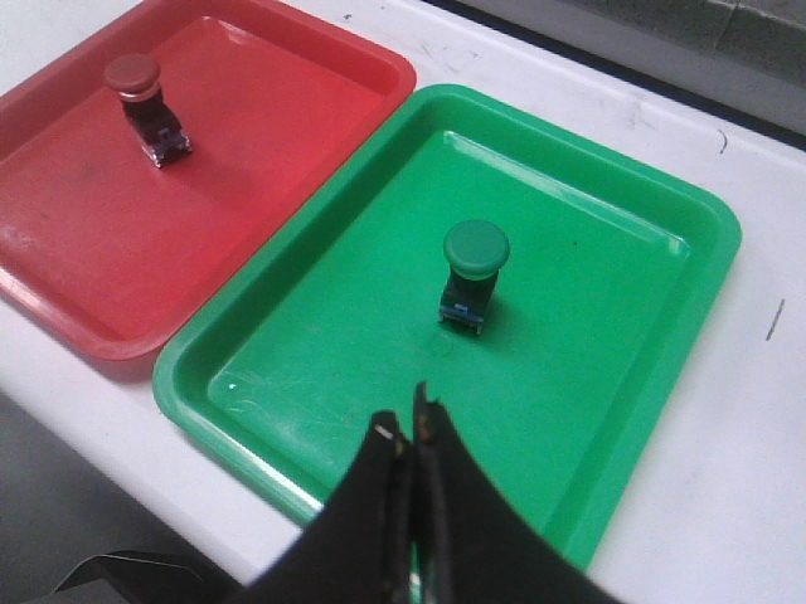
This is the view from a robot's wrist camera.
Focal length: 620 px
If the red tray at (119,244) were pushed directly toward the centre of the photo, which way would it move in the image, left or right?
Right

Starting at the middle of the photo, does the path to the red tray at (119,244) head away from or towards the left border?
Towards

